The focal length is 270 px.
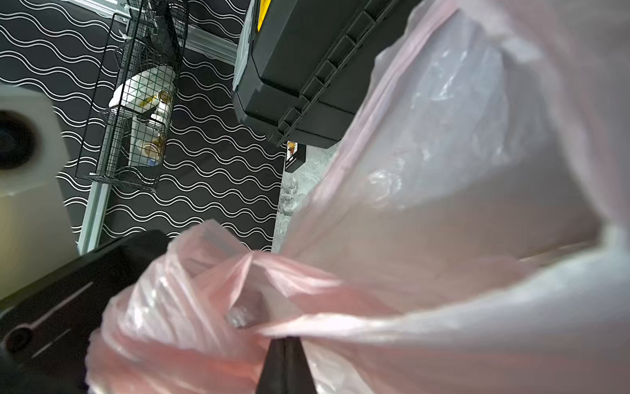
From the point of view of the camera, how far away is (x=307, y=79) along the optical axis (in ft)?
1.056

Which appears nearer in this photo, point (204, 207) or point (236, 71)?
point (236, 71)

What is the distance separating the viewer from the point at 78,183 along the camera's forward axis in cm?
50.5

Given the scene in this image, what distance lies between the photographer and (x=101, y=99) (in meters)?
0.535

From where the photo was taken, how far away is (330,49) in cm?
28.1

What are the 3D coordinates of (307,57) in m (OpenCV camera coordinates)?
(-0.010, -0.141, 0.292)

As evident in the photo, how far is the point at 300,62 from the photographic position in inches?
11.74

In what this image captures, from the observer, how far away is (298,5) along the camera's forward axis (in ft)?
0.797

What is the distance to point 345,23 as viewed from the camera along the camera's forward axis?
0.843 ft

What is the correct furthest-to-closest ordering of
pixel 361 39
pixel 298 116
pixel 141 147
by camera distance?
pixel 141 147 → pixel 298 116 → pixel 361 39

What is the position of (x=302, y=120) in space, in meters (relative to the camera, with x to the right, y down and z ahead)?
(-0.021, -0.101, 0.380)

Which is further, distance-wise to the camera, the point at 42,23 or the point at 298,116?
the point at 42,23

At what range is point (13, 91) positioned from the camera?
0.099 m

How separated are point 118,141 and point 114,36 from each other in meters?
0.223

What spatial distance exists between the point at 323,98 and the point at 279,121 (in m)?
0.083

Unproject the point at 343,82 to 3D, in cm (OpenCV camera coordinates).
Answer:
(3.1, -12.5, 32.0)

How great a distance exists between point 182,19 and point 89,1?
0.655 ft

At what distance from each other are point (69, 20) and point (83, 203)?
365mm

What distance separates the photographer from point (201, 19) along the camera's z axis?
0.594 m

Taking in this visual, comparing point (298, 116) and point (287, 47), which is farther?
point (298, 116)

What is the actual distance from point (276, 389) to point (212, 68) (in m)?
0.743

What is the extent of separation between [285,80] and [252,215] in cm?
43.4

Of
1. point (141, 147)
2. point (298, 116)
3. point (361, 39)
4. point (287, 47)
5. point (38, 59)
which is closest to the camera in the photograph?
point (361, 39)
